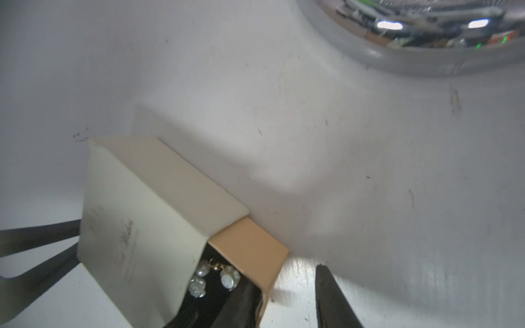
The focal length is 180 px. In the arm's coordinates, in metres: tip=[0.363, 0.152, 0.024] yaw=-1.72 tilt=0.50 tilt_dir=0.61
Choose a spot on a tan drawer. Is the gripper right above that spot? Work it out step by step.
Tan drawer: pixel (250, 247)
Going straight down, the gripper lands at: (277, 274)
Error right in the picture ~ -0.014 m
Error up in the picture ~ 0.013 m
Picture right, in the arm's axes = (cos(yaw), sin(yaw)) = (cos(-1.72), sin(-1.72)) = (-0.149, -0.989)
Picture up, in the arm's axes = (-sin(yaw), cos(yaw)) = (0.989, -0.149)
Move = error right * picture right + error up * picture up = -0.014 * (-0.149, -0.989) + 0.013 * (0.989, -0.149) = (0.015, 0.012) m
Target = tip + move = (0.363, 0.152) + (0.015, 0.012) = (0.378, 0.164) m
Length of the move = sqrt(0.015**2 + 0.012**2) = 0.019 m
Lined up (within 0.02 m)? 0.019 < 0.02, so yes
